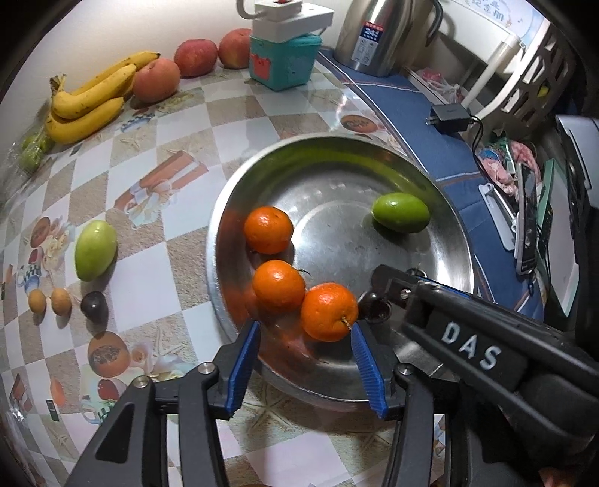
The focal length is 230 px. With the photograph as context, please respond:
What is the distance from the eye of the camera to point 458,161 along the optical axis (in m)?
0.284

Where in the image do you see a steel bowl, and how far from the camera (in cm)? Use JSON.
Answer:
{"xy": [454, 239], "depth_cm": 19.7}

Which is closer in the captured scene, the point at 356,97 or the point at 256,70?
the point at 256,70

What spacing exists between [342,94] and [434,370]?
1.197ft

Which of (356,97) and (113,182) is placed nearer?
(113,182)

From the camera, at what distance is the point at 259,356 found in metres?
0.130

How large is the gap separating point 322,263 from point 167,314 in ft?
0.436

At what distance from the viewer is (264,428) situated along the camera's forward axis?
140mm

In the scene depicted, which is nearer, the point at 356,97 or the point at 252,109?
the point at 252,109

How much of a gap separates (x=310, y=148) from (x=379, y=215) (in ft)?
0.292

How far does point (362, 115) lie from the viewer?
0.865 ft

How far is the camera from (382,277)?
13.7 centimetres

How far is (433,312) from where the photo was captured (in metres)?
0.062

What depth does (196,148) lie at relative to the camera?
0.663 feet

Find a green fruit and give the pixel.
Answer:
(95,248)

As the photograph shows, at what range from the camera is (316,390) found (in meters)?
0.130

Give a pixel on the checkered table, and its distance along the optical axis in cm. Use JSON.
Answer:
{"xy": [179, 262], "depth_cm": 16.9}

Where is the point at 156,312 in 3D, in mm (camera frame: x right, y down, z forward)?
(-117, 39, 153)

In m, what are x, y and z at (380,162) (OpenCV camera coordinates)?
(0.079, -0.104, 0.212)

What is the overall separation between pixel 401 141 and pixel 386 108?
8.2cm
